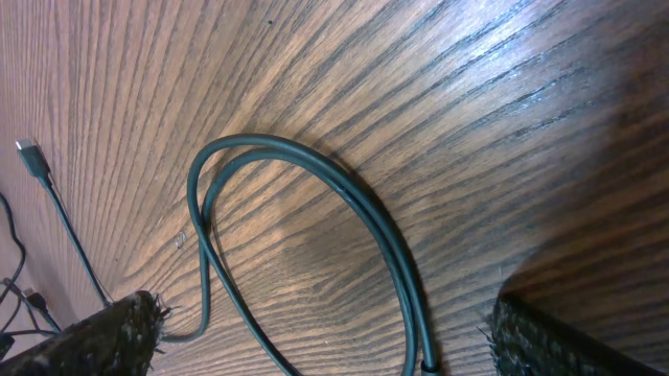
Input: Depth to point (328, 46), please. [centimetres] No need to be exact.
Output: Roughly 10 cm.
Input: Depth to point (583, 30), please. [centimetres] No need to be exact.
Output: Roughly 7 cm.
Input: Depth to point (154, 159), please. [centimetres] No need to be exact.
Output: Roughly 18 cm.
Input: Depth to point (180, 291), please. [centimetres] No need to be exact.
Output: Roughly 22 cm.
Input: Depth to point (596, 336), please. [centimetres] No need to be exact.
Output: Roughly 8 cm.
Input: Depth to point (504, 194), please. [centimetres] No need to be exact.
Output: Roughly 8 cm.
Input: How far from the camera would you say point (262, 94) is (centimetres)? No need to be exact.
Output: Roughly 12 cm.
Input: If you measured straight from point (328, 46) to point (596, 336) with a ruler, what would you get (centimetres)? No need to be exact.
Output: Roughly 10 cm.
